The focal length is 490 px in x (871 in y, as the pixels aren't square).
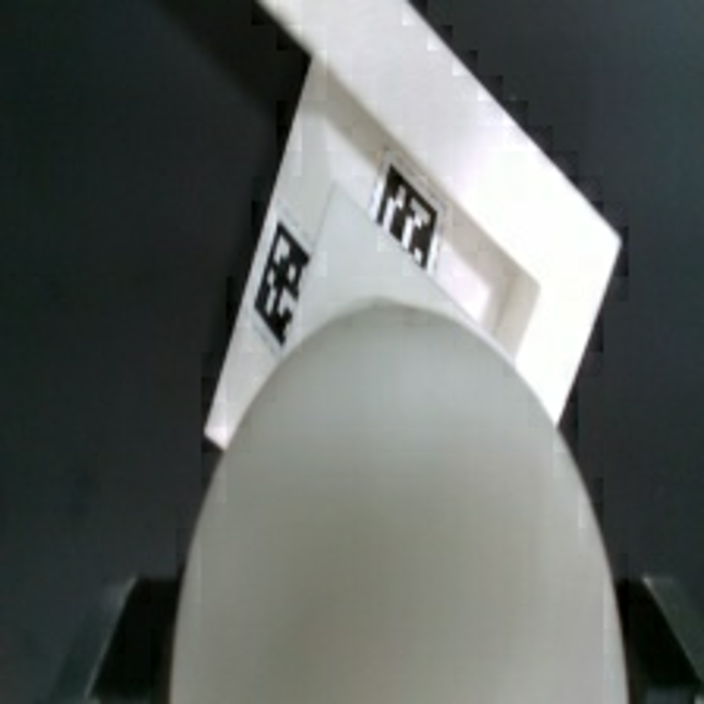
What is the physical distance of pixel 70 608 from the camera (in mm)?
203

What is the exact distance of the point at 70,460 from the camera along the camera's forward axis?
19.4 cm

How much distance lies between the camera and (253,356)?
6.98 inches

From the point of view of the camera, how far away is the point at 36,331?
0.612 ft

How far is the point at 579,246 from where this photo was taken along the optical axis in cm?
16.6

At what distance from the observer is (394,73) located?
0.153 m

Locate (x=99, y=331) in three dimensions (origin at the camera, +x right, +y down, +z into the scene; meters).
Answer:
(-0.097, -0.003, 0.188)

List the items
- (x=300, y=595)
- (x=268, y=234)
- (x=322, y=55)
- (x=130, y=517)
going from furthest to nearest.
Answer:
(x=130, y=517), (x=268, y=234), (x=322, y=55), (x=300, y=595)

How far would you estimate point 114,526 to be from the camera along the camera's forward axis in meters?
0.199

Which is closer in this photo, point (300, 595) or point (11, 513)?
point (300, 595)

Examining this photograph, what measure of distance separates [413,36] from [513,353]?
6.9cm

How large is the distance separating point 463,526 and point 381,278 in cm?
6.8

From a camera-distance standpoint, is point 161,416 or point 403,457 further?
point 161,416

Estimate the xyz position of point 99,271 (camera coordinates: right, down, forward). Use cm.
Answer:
(-9.6, -1.6, 18.5)

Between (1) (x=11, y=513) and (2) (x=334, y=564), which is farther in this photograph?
(1) (x=11, y=513)

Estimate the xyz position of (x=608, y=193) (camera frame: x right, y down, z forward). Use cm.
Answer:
(9.7, -3.3, 19.3)

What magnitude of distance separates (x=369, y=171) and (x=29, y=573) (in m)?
0.163

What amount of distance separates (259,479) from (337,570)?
12 mm

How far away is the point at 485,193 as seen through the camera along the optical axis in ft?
0.527

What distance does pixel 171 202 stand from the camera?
183 millimetres

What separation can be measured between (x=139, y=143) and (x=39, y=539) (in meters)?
0.099

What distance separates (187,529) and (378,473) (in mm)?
156

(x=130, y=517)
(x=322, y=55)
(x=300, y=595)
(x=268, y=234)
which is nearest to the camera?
(x=300, y=595)
